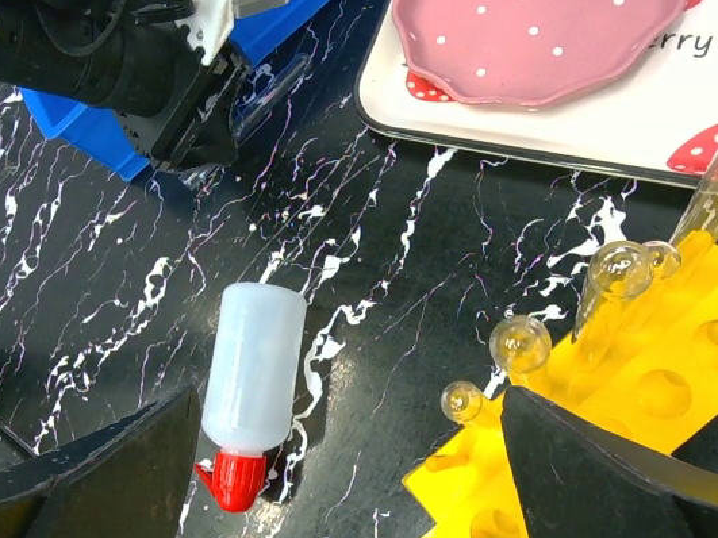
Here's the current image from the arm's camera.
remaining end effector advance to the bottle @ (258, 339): 0.13 m
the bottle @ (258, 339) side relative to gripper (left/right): left
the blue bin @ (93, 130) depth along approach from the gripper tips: 0.29 m
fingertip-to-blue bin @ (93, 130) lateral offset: 0.20 m left
